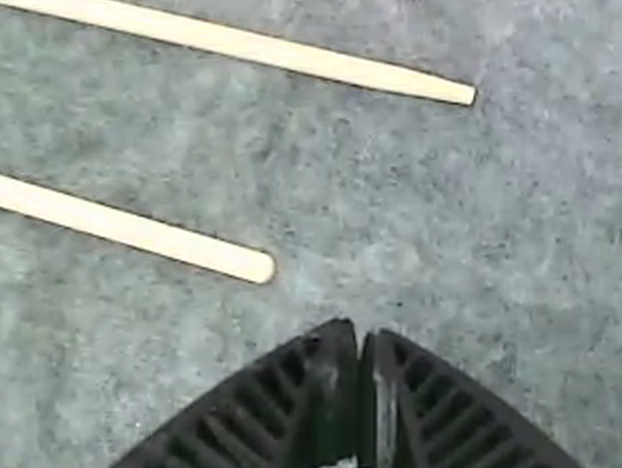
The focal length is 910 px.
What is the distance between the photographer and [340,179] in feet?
0.579

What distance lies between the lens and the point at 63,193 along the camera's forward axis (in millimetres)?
177

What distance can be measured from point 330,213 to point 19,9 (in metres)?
0.076

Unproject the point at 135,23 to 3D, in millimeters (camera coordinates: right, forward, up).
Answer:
(-35, 187, 43)

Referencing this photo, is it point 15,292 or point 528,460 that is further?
point 15,292

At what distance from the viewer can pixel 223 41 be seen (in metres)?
0.187

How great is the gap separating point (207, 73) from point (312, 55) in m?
0.021

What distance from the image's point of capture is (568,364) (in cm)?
17.0

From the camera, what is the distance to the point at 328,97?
0.183 metres

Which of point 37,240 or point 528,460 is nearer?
point 528,460

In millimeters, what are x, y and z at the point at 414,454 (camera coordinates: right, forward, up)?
(12, 105, -25)

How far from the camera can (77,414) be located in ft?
0.542

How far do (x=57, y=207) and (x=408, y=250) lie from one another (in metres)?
0.066

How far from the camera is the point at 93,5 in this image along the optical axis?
0.615 ft

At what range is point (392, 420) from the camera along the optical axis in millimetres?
118

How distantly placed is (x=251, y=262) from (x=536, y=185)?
58 millimetres

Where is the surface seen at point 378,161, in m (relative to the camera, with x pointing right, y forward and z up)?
(0.013, 0.178, 0.014)

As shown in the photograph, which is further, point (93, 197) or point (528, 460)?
point (93, 197)

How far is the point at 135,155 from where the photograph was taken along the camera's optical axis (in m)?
0.180

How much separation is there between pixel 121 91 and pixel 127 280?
3.9 cm

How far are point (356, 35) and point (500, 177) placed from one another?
0.043 metres
